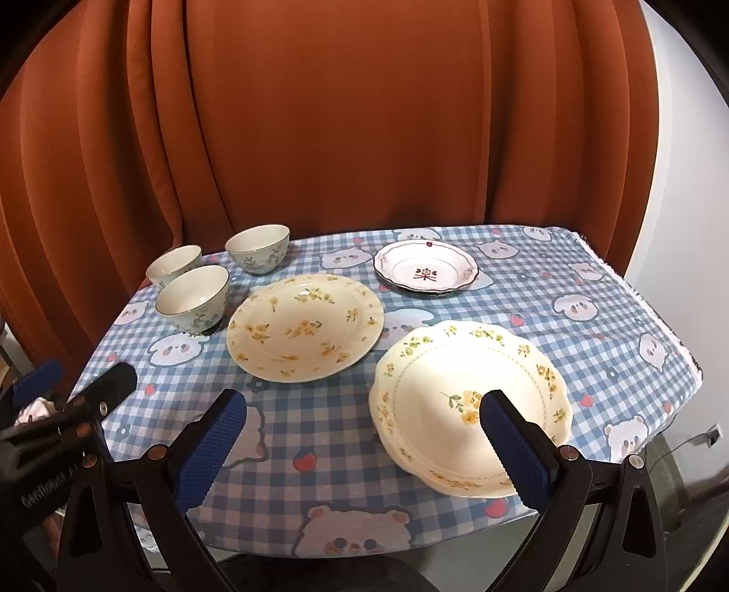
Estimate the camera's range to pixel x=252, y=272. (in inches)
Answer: 19.3 in
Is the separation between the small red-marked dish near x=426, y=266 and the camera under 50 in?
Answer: yep
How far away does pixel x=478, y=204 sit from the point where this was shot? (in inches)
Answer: 23.9 in
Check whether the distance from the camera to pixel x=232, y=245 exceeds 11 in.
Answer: yep
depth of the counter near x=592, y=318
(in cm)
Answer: 37.4 cm
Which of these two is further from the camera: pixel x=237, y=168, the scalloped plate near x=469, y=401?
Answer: pixel x=237, y=168
